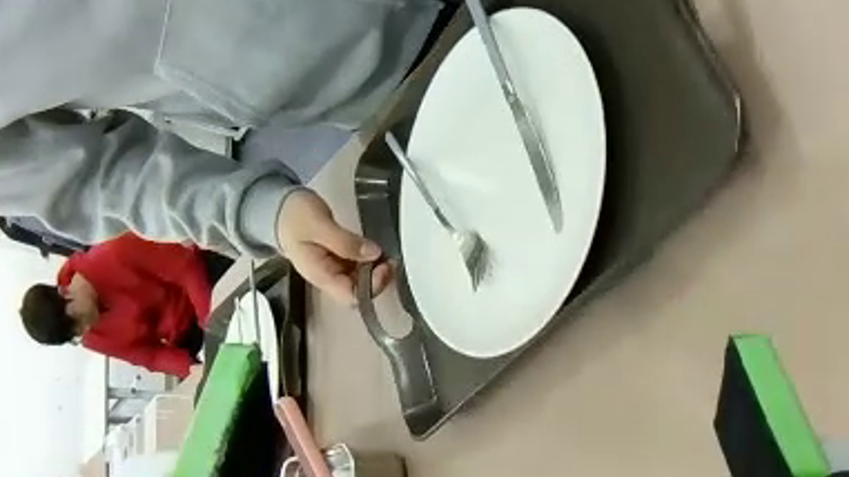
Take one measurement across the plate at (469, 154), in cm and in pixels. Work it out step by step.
Physical size ~ 25.4 cm
Edge pixels: (476, 355), (530, 9)
Apparent size = sqrt((530 - 476)**2 + (355 - 9)**2) = 350 px
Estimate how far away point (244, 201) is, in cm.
74.2
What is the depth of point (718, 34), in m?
0.47
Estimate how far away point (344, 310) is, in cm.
82.4
